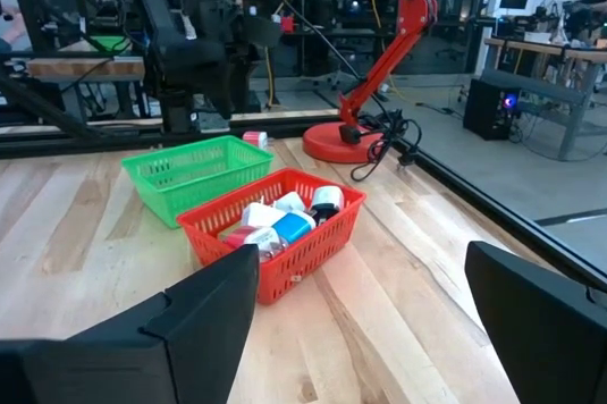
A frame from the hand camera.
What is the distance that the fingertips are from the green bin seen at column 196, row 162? 17.5 in
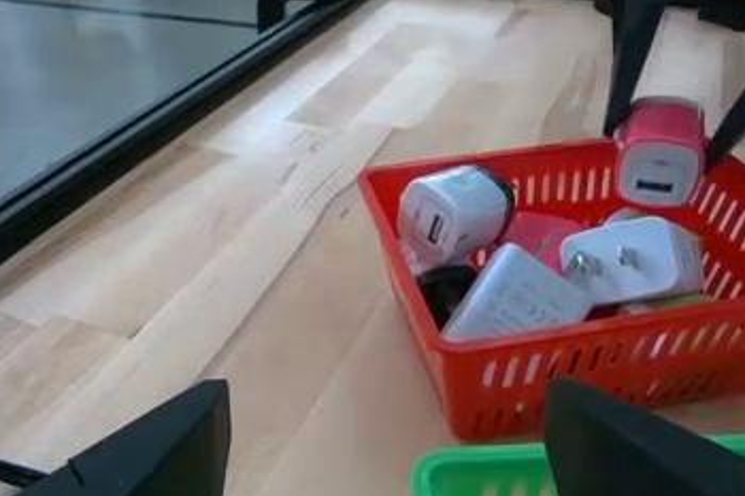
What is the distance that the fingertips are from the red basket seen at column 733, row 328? 6.5 in
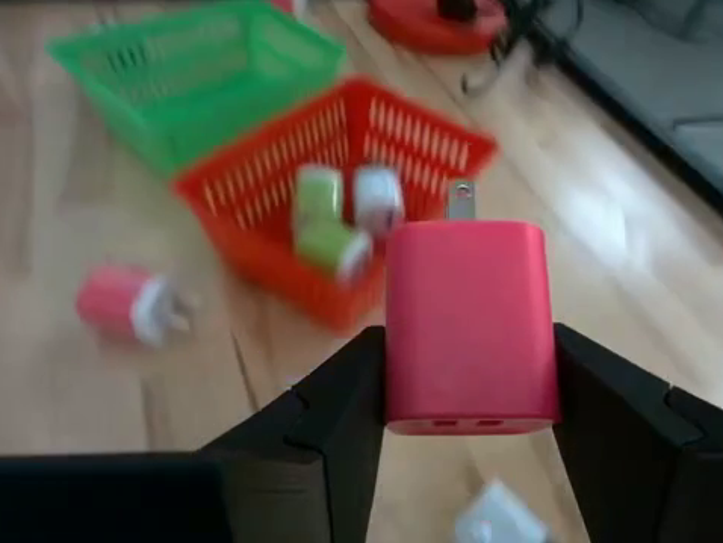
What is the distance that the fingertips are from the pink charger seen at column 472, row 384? 0.7 in
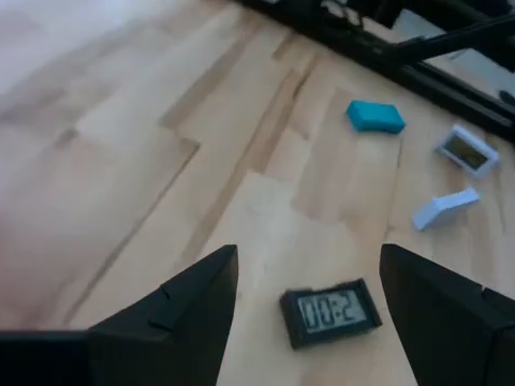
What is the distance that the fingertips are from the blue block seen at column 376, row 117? 12.2 in
